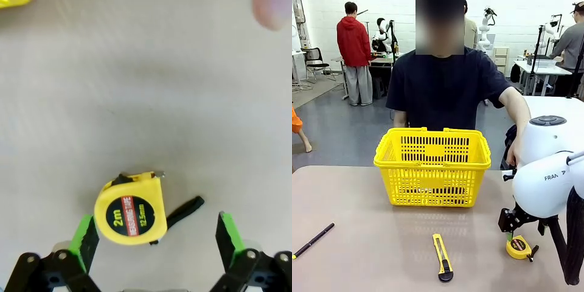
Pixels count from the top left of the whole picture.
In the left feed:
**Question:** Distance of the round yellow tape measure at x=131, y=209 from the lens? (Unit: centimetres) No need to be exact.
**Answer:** approximately 17 cm

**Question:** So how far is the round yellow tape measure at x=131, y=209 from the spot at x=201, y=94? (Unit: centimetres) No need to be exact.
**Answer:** approximately 11 cm

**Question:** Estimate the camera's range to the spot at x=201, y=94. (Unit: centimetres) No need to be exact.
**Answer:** approximately 17 cm

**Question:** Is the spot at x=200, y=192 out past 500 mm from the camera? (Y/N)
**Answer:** N

